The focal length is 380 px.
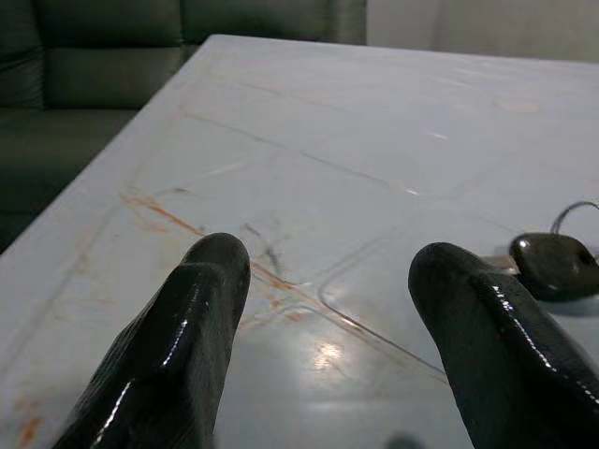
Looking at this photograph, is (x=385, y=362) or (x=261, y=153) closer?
(x=385, y=362)

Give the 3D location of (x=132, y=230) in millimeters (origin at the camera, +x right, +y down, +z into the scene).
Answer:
(-86, 4, 193)

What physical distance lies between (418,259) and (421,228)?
4.32 inches

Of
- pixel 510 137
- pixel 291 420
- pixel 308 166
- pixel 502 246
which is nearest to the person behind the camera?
pixel 291 420

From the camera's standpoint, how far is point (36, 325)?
0.460ft

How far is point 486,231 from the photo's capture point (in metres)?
0.210

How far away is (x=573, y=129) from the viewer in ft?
1.237

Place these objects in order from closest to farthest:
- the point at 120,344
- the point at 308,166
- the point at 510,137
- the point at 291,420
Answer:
1. the point at 120,344
2. the point at 291,420
3. the point at 308,166
4. the point at 510,137

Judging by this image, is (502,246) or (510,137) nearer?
(502,246)

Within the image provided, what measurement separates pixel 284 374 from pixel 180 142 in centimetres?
21.4

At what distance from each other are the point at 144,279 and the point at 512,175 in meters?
0.252

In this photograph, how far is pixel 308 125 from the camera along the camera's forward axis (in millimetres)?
334

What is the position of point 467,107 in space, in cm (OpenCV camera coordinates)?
(18.3, -12.8, 41.9)

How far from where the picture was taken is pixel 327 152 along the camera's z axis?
0.287m

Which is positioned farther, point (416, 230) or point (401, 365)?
point (416, 230)

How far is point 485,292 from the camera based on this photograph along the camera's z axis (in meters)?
0.073

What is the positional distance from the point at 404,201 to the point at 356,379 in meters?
0.131

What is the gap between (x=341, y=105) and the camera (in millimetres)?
392

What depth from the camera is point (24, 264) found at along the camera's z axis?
0.551 feet

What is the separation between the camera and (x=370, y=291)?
166mm

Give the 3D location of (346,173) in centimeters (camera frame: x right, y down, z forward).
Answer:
(3.0, -3.4, 25.9)

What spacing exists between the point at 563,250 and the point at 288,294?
124 mm

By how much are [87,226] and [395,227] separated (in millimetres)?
160
